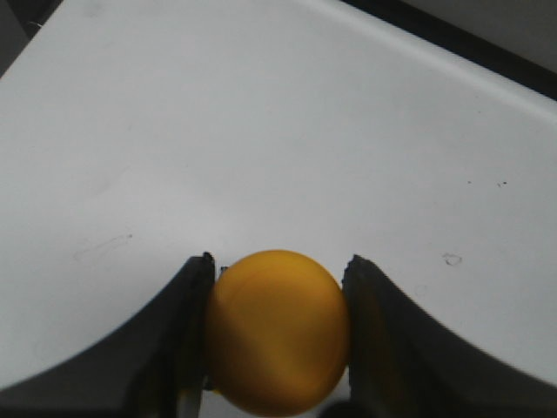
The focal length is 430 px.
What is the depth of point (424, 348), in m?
0.077
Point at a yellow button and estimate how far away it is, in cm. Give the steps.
Position in the image: (277, 326)
Endpoints: (205, 333), (348, 333)
Apparent size = 348 - 205 = 143 px
Real size ≈ 3.6 cm
Distance from the camera = focal length * real size / apparent size = 430 * 3.6 / 143 = 10.8 cm
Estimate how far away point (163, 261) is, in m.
0.188
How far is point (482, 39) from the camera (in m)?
0.247
